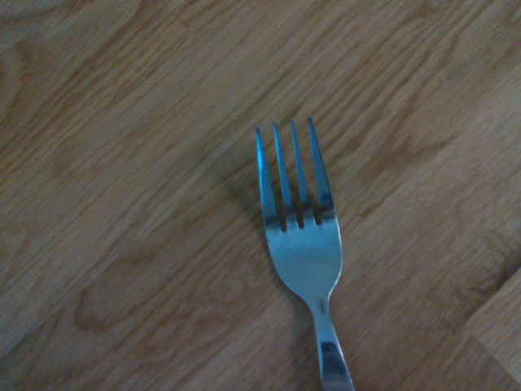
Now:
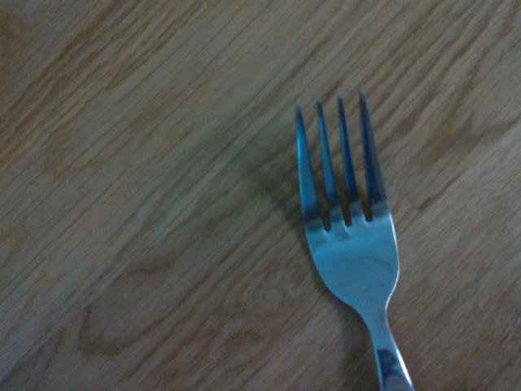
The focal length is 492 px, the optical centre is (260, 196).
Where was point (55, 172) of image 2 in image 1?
[61, 177]
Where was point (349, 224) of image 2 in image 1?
[302, 226]
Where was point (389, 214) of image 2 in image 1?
[336, 219]
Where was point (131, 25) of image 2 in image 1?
[128, 54]
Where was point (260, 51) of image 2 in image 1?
[236, 78]
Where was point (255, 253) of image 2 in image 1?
[223, 249]
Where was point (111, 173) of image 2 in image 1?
[106, 179]
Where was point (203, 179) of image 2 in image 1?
[183, 186]
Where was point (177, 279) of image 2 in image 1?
[157, 269]
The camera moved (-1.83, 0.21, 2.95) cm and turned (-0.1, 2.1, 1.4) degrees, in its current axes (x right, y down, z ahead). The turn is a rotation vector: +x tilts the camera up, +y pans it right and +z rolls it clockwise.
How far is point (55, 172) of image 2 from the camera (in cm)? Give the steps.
Same point in image 1: (61, 177)
Lens distortion: small
With the camera's turn undone = (61, 177) rotated by (0.1, -2.1, -1.4) degrees = (39, 181)
Parallax in x = 39 - 55 = -16 px
Pixels from centre = 39 - 260 = -221 px
Depth = (focal length * move right - pixels from centre * move ahead) / parallax = (492 * (-1.83) - (-221) * 2.95) / (-16) = (-900.36 - (-651.95)) / (-16) = -248.41 / (-16) = 15.5 cm
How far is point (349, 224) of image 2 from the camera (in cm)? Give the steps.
Same point in image 1: (302, 226)
Lens distortion: small
With the camera's turn undone = (302, 226) rotated by (0.1, -2.1, -1.4) degrees = (285, 224)
Parallax in x = 285 - 349 = -64 px
Pixels from centre = 285 - 260 = 25 px
Depth = (focal length * move right - pixels from centre * move ahead) / parallax = (492 * (-1.83) - 25 * 2.95) / (-64) = (-900.36 - 73.75) / (-64) = -974.11 / (-64) = 15.2 cm
